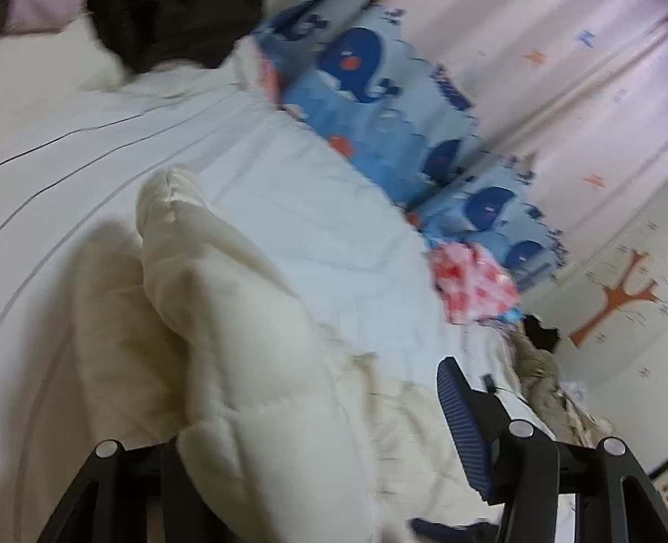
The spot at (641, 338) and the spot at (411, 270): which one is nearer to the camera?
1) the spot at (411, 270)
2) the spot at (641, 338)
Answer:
1
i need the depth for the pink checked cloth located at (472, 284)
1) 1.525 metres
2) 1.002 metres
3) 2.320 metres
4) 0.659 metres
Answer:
2
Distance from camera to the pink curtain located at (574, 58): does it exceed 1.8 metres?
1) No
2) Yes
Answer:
1
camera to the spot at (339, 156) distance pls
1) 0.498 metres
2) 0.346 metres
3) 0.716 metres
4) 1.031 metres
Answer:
4
